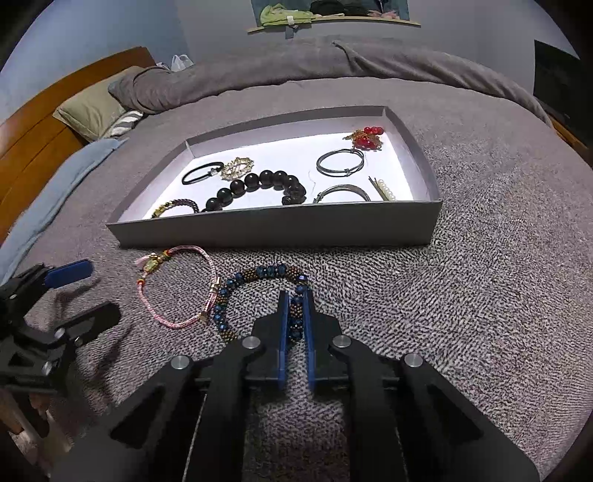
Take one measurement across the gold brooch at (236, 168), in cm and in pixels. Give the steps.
Actual size ≈ 4.1 cm
Edge pixels: (220, 178), (251, 159)
Apparent size = sqrt((251 - 220)^2 + (178 - 159)^2) = 36 px
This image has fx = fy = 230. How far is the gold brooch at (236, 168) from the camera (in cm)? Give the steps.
Depth = focal length * actual size / apparent size = 230 * 4.1 / 36 = 26.2 cm
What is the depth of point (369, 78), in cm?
49.6
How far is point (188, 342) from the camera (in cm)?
11.6
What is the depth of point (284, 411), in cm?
8.4
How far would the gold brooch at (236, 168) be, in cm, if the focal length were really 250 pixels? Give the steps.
Depth = focal length * actual size / apparent size = 250 * 4.1 / 36 = 28.5 cm
